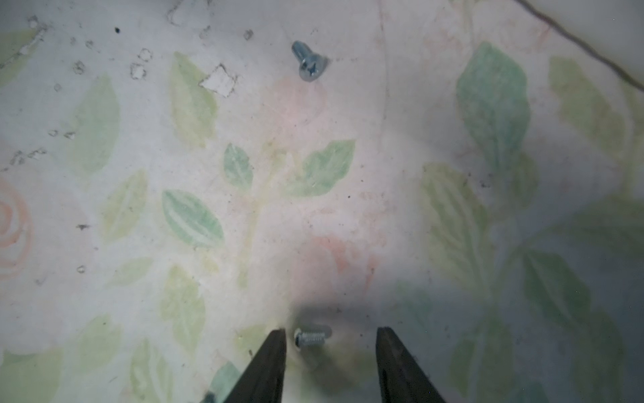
If you measured from the camera, would the surface at (227, 381) or the surface at (267, 358) be closer? the surface at (267, 358)
the depth at the desktop at (349, 175)? Say it as you would aloud. eleven centimetres
How far does the camera sit from the surface at (142, 267)? Say it as you would aloud. eleven centimetres
What's the distance from my viewpoint to the surface at (586, 48)? Say it as you would aloud. ten centimetres
Estimate the distance between the camera and the surface at (194, 354). Say it as you would aloud. eleven centimetres
Based on this photo, what's the distance between the surface at (142, 267) and the desktop at (349, 175)? Say it as you would aloud. eleven centimetres
What is the depth value of the surface at (548, 267)? Say it as you would aloud. ten centimetres
What distance is the surface at (232, 323) from the camera at? Say it as you would aloud. eleven centimetres
